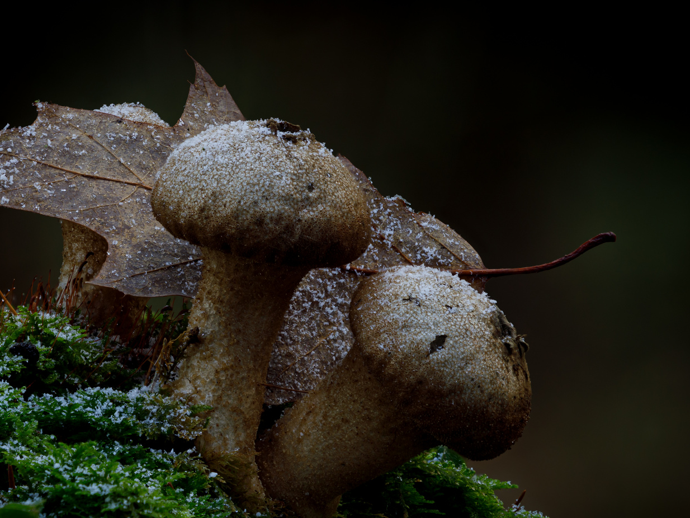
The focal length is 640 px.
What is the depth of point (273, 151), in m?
0.091
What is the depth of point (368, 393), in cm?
9.7
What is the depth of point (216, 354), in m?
0.103
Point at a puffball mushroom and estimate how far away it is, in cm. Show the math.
Pixel: (252, 264)
Edges: (233, 493), (271, 119)
Size in the image = sqrt((271 - 233)^2 + (493 - 119)^2) = 376 px
Actual size: about 5.5 cm
Depth = focal length * actual size / size in the image = 640 * 5.5 / 376 = 9.4 cm
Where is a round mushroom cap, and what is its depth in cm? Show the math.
Pixel: (263, 196)
Edges: (161, 172), (368, 220)
Size in the image = sqrt((368 - 161)^2 + (220 - 172)^2) = 212 px
Actual size: about 3.0 cm
Depth = focal length * actual size / size in the image = 640 * 3.0 / 212 = 9.1 cm
